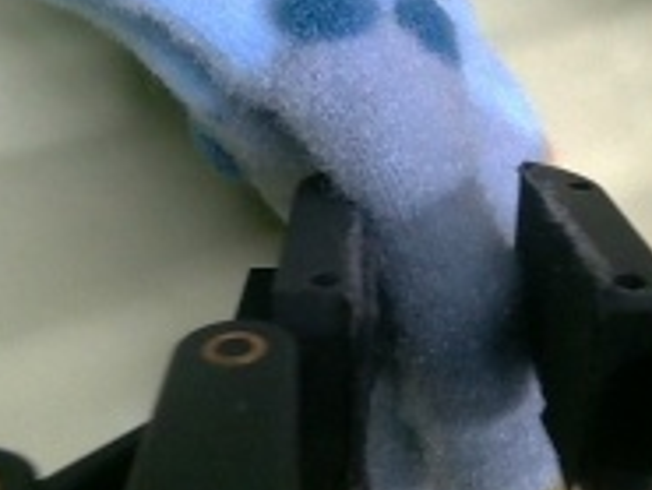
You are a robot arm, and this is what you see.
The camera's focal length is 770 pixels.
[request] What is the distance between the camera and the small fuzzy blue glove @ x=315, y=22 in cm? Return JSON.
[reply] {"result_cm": 8.1}
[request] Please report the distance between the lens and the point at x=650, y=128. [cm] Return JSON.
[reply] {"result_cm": 17.3}
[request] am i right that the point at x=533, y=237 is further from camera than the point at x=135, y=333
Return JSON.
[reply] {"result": false}
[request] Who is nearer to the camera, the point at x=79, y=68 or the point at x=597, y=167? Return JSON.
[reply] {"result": "point at x=79, y=68"}
